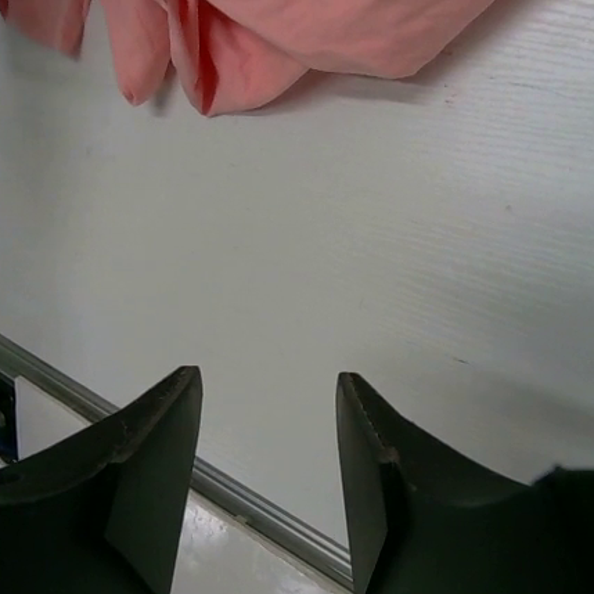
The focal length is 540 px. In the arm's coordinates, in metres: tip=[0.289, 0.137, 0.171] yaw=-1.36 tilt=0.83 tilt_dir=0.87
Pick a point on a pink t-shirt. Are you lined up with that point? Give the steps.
Pink t-shirt: at (262, 25)
Where the gripper would land if lowered vertically: (451, 290)
Error right in the picture ≈ -0.089 m
Error up in the picture ≈ 0.126 m
Picture right, in the arm's axes = (cos(yaw), sin(yaw)) = (cos(-1.36), sin(-1.36)) = (0.209, -0.978)
Picture up, in the arm's axes = (-sin(yaw), cos(yaw)) = (0.978, 0.209)
Move = error right × picture right + error up × picture up = -0.089 × (0.209, -0.978) + 0.126 × (0.978, 0.209) = (0.105, 0.113) m
Goal = tip + move = (0.289, 0.137) + (0.105, 0.113) = (0.394, 0.250) m
Distance to move = √(0.105² + 0.113²) = 0.154 m
Lined up (within 0.02 m)? 0.154 ≥ 0.02, so no
